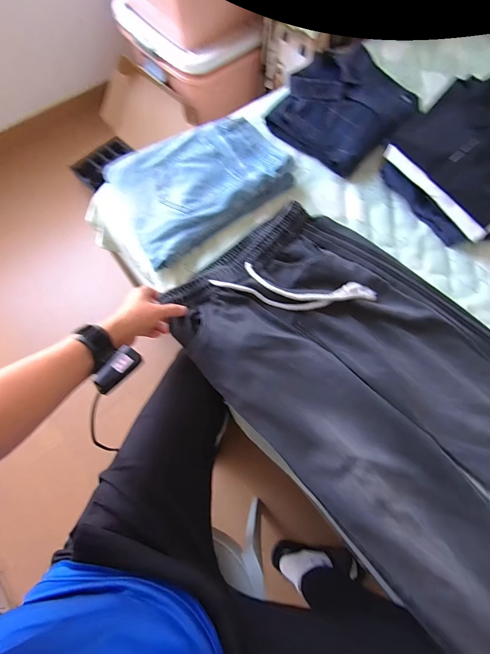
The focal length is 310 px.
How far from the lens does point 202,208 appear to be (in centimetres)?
64.3

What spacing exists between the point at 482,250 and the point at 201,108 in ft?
3.356

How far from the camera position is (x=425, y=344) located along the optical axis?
1.901 ft

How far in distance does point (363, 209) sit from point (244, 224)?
268 mm

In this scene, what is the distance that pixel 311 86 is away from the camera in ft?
2.380

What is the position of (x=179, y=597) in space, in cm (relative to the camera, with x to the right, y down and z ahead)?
(-8.4, 34.6, 40.3)

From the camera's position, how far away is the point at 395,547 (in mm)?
465

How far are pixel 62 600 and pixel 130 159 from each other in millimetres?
758

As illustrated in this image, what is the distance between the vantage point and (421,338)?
58.3 cm

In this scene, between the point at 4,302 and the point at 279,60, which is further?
the point at 4,302

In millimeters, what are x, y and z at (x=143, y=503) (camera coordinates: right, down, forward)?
(-155, 269, 481)

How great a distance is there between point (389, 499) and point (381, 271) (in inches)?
15.48

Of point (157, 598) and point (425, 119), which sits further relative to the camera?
point (425, 119)

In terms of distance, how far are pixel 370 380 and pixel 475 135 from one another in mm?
515

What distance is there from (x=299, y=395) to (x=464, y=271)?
17.75 inches

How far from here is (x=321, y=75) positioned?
2.415ft

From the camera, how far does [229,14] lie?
1.066m

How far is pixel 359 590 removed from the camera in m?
0.866

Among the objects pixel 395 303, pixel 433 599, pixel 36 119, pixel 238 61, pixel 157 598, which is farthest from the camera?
pixel 36 119

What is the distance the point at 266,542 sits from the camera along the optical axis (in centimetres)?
95.4

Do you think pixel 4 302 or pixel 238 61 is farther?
pixel 4 302

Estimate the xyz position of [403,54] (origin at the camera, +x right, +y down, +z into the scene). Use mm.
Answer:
(450, -774, 895)

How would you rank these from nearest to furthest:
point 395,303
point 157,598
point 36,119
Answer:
point 157,598 < point 395,303 < point 36,119
